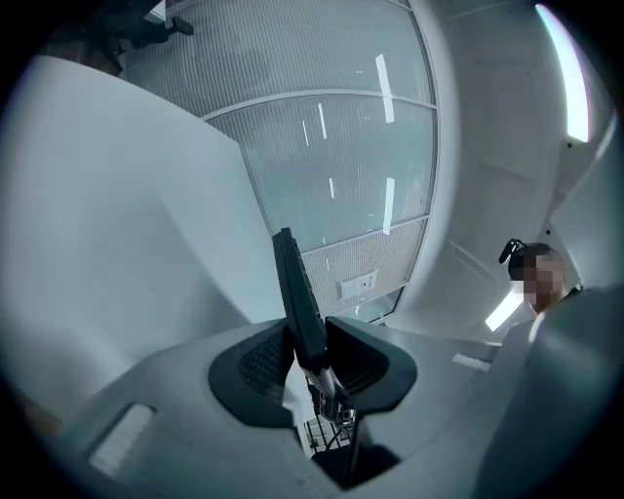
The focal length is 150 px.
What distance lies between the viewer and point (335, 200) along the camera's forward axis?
1.031 meters

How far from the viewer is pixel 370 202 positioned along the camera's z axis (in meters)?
1.110

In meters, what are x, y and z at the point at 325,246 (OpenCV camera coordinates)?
(0.096, -0.010, 1.221)

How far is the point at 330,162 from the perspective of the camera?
2.885ft

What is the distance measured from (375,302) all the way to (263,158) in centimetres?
234.0

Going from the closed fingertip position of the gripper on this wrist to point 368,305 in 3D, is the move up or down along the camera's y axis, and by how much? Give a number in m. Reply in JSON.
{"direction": "down", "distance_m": 0.849}

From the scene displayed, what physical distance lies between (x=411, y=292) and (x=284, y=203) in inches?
98.94

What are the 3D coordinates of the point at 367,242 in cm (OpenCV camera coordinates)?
(49.4, -4.7, 131.6)

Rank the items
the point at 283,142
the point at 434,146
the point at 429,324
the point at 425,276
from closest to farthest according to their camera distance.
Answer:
the point at 283,142 < the point at 434,146 < the point at 425,276 < the point at 429,324

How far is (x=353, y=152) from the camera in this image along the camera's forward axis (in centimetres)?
87.6

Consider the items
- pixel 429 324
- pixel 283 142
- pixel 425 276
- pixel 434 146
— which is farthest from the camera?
pixel 429 324

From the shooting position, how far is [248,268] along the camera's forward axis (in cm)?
43.2

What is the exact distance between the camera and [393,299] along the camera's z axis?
2.278 meters

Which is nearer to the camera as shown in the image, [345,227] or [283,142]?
[283,142]

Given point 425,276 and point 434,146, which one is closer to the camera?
point 434,146

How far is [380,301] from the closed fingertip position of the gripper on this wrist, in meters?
2.470

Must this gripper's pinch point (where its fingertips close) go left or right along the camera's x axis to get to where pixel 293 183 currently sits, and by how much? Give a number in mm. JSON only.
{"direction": "left", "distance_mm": 135}

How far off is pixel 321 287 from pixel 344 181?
1.034 meters

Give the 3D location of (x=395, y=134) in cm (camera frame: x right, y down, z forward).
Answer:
(60.9, -83.9, 85.7)

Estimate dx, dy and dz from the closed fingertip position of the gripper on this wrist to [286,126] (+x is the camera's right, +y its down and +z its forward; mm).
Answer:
(-167, -756, 595)

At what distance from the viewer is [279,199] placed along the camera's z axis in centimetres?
92.9

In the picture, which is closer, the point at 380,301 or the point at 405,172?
the point at 405,172

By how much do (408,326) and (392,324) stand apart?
0.389 m

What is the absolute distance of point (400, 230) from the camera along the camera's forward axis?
1355 mm

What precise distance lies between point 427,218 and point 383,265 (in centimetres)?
72.2

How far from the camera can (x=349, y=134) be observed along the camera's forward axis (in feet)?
2.638

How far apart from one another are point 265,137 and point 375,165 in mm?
774
